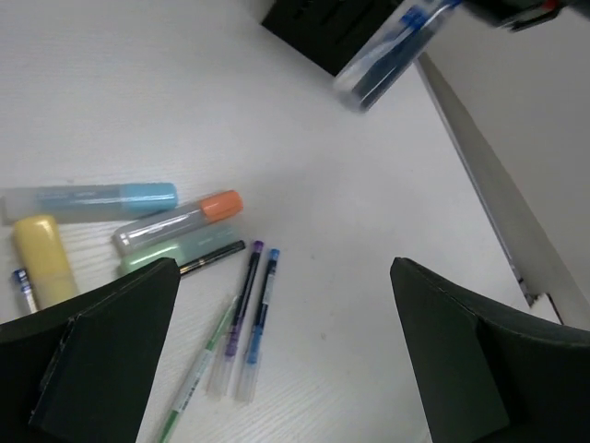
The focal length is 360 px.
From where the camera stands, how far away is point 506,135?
70.1 centimetres

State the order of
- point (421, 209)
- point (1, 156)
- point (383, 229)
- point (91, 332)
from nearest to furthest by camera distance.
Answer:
point (91, 332) → point (1, 156) → point (383, 229) → point (421, 209)

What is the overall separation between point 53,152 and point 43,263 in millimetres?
93

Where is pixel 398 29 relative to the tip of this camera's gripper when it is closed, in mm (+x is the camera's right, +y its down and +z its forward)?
(69, -140, 75)

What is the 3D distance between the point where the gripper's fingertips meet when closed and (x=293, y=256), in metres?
0.231

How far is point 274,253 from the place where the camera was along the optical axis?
0.359 m

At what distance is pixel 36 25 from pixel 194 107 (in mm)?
140

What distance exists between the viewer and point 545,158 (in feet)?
2.194

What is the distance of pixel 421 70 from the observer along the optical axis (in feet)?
2.403

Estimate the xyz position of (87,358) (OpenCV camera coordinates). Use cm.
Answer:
(-5.1, 3.2, 8.6)

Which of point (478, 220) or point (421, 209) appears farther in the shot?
point (478, 220)

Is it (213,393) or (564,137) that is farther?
(564,137)

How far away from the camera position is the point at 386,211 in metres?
0.497

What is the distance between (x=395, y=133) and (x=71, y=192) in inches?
18.56

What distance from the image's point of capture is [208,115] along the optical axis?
0.375 metres

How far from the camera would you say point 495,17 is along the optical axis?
0.802 feet

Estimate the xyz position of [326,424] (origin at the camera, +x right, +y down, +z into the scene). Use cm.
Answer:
(2.8, 18.6, 33.8)

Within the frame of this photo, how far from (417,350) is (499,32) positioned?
0.763 metres

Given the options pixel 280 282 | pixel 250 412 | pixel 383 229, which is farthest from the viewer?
pixel 383 229

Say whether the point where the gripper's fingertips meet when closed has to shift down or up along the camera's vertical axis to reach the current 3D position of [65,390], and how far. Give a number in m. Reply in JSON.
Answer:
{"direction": "down", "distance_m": 0.020}

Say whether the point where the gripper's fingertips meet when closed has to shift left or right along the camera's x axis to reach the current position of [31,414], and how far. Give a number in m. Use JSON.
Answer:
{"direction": "left", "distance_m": 0.046}

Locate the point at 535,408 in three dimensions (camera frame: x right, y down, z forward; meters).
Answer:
(0.042, 0.032, 0.064)

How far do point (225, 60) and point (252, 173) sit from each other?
0.143 m

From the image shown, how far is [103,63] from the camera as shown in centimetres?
32.5

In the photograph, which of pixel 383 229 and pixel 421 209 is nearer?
pixel 383 229

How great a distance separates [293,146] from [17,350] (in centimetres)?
39.0

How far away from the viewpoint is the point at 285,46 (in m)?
0.486
